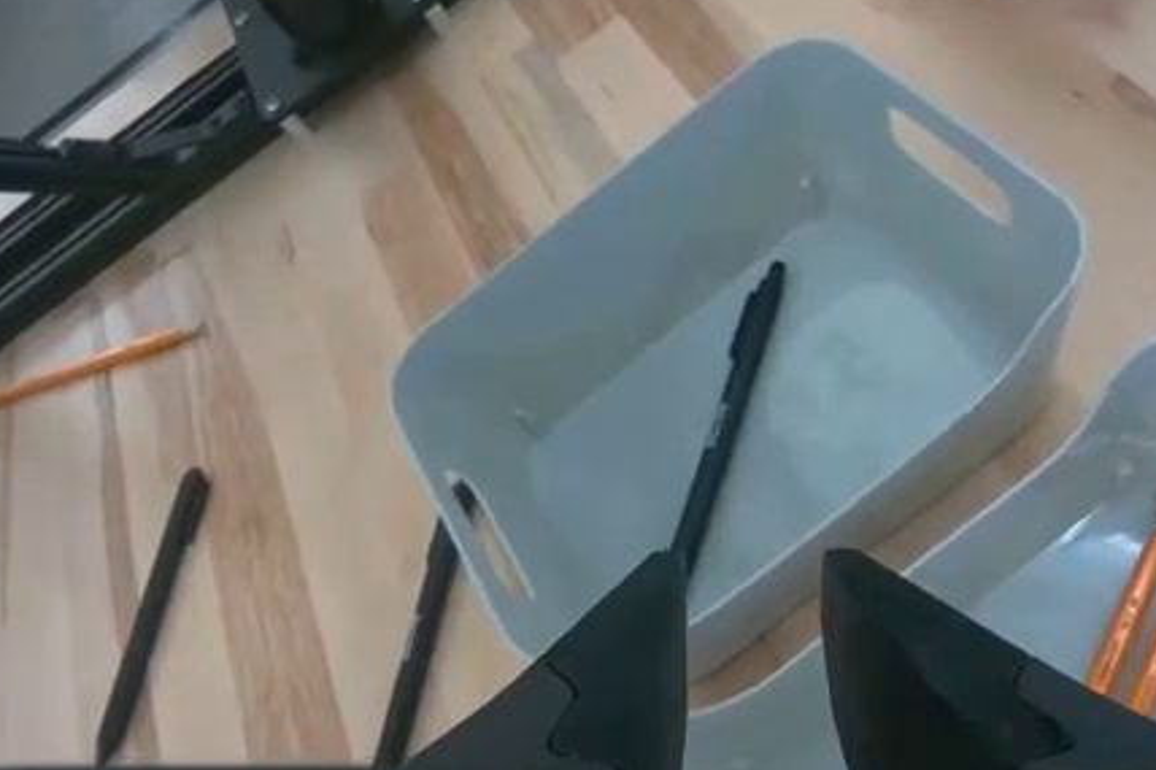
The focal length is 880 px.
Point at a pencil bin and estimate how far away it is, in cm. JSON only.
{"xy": [555, 385], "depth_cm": 34.7}
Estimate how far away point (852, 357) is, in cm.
32.5
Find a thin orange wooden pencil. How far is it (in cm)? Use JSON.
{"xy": [155, 344], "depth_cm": 49.5}
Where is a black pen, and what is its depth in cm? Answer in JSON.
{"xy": [749, 344], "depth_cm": 33.8}
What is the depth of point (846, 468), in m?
0.309
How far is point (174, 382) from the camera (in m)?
0.480
